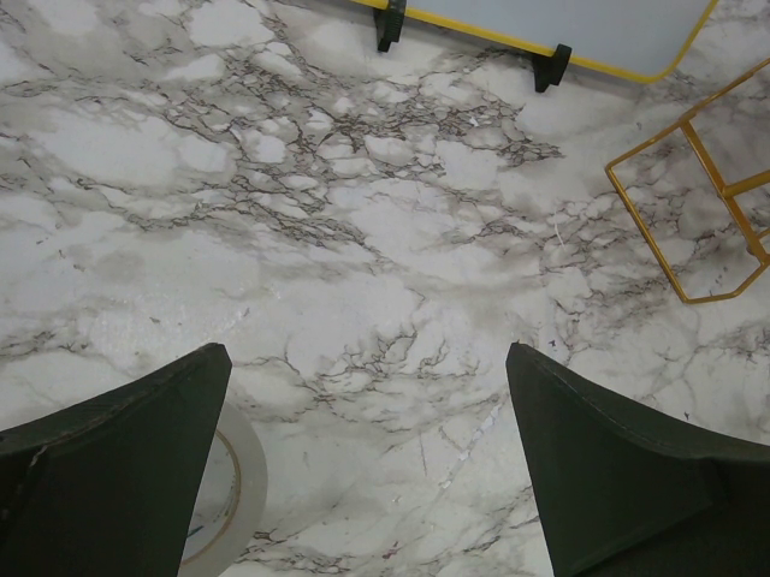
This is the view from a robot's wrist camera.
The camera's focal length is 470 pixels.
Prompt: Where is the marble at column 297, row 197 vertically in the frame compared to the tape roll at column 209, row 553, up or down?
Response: up

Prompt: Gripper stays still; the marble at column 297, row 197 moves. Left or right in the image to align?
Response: right

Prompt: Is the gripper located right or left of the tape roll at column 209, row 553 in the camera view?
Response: right

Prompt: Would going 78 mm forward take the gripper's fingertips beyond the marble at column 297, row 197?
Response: No

